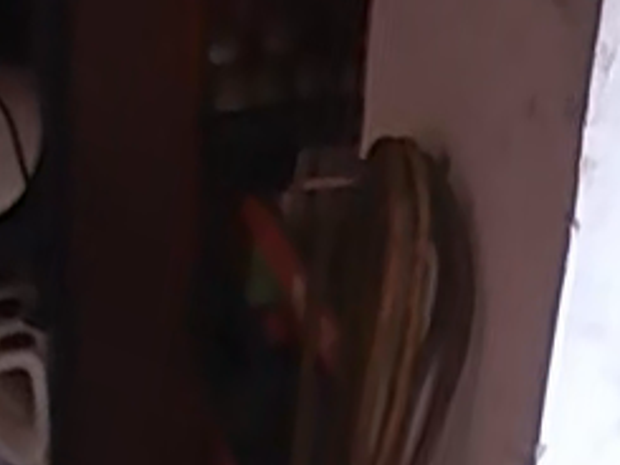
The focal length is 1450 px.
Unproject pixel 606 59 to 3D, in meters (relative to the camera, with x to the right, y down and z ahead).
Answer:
(0.140, -0.082, 0.696)

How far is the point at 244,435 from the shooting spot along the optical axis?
1.723 m

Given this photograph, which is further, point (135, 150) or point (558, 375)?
point (135, 150)

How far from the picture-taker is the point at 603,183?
73.3 cm

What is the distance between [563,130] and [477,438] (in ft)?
0.705

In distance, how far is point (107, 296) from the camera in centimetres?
183.9

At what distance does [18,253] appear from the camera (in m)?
1.757

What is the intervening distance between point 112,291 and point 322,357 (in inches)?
19.79

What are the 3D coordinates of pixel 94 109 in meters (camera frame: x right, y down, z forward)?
(-0.257, -0.146, 1.720)

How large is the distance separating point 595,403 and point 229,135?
881mm

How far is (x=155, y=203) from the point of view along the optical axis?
5.664 ft

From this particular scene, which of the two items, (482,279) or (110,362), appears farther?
(110,362)

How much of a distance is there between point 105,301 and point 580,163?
3.918 ft

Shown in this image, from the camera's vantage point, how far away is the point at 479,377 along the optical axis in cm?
85.7

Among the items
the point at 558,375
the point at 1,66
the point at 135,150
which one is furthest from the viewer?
the point at 135,150

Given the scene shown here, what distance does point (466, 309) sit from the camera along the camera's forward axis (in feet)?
2.858

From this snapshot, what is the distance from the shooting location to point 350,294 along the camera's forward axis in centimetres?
132.3

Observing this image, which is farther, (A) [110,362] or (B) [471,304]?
(A) [110,362]

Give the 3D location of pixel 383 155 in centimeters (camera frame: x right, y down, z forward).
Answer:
(4.4, -4.6, 86.8)

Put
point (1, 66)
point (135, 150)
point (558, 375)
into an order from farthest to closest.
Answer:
point (135, 150) > point (1, 66) > point (558, 375)

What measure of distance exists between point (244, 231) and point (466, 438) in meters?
0.768

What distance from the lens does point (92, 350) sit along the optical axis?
188.8cm

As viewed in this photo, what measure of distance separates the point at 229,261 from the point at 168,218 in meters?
0.110
